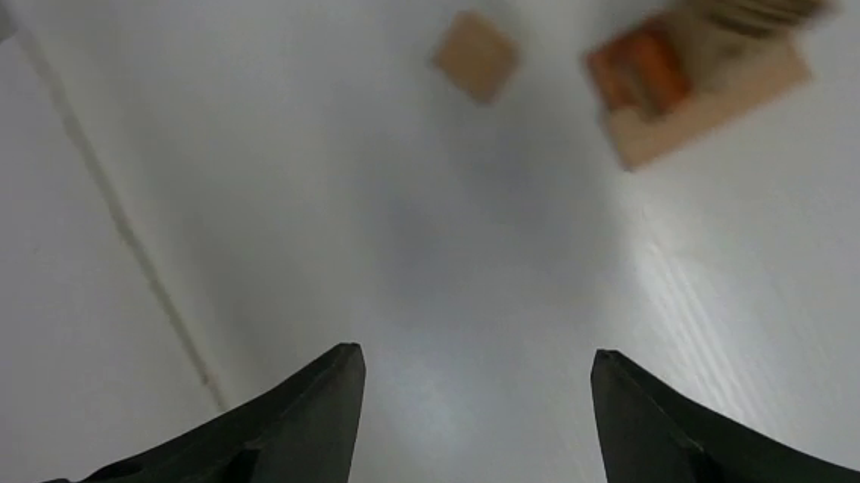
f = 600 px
the tan cube at (477, 53) offset from gripper (L/R): right 2 millimeters
the tan cube at (477, 53) forward separation from the gripper tips along the tool axis: 194 millimeters
